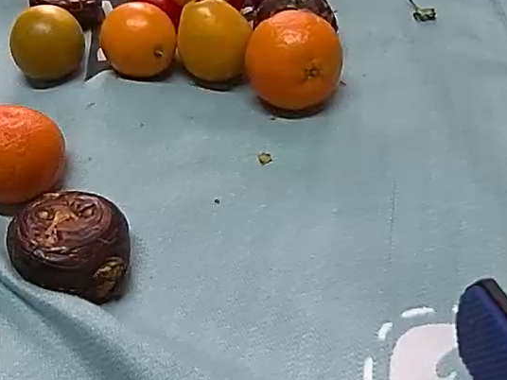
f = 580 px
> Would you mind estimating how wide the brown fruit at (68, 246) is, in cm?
Best guess: 4.4 centimeters.
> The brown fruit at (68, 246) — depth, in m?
The camera is 0.185 meters from the brown fruit at (68, 246).
